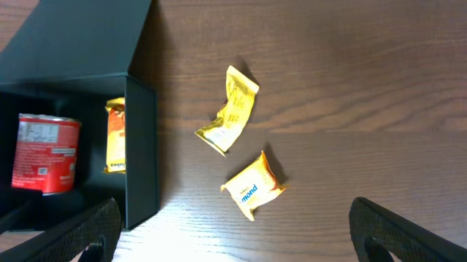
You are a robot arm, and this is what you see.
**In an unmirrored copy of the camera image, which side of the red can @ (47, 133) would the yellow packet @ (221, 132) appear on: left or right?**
right

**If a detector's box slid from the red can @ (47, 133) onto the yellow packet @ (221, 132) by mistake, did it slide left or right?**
right

